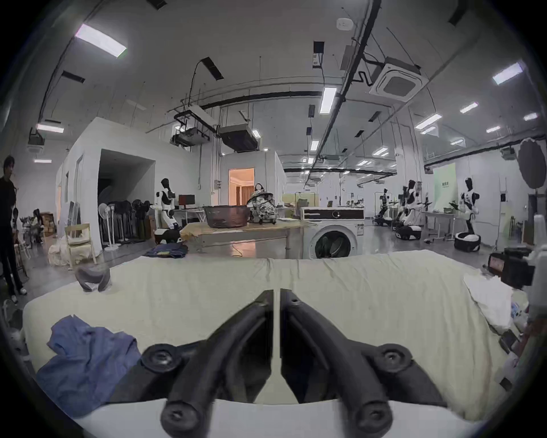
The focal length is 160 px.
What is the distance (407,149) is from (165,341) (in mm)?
7816

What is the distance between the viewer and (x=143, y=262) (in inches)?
27.25

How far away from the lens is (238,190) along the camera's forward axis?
701.5cm

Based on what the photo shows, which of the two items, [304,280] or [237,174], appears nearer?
[304,280]

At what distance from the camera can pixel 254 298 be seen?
513 mm

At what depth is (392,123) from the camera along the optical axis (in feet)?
16.174

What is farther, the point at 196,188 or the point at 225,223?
the point at 196,188

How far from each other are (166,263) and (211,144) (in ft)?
20.540

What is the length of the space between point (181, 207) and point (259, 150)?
12.891ft

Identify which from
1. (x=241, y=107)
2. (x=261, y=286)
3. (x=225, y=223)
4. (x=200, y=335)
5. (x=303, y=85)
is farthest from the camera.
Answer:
(x=241, y=107)

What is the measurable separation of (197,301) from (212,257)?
484 millimetres

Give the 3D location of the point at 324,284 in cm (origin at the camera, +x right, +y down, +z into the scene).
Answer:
(20.7, 26.3, 60.6)

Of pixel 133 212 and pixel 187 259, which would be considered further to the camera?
pixel 133 212

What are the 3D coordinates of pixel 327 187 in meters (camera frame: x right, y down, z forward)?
(2.525, -1.482, 7.237)

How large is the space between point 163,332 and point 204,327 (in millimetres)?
116

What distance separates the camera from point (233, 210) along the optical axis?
108.7 cm

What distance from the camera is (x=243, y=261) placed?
34.86 inches

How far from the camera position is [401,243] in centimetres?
310.1

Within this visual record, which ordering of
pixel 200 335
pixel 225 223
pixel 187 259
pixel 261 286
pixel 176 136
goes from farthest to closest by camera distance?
pixel 176 136
pixel 225 223
pixel 187 259
pixel 261 286
pixel 200 335

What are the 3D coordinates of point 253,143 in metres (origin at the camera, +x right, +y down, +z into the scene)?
(-0.771, -2.942, 5.783)

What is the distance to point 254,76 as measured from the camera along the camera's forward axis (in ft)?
10.752

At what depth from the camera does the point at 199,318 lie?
37.8 cm

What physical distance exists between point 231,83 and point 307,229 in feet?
16.060
